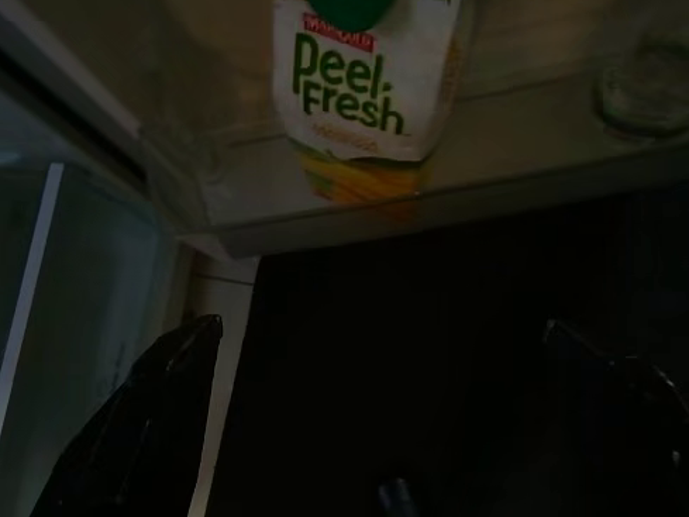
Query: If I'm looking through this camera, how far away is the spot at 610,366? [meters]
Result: Its depth is about 0.089 m.
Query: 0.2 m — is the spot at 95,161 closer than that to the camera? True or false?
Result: false
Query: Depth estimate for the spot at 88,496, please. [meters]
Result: The spot at 88,496 sits about 0.068 m away.
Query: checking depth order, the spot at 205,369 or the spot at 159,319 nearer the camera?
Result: That's the spot at 205,369.
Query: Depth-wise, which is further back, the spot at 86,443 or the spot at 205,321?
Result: It would be the spot at 205,321.
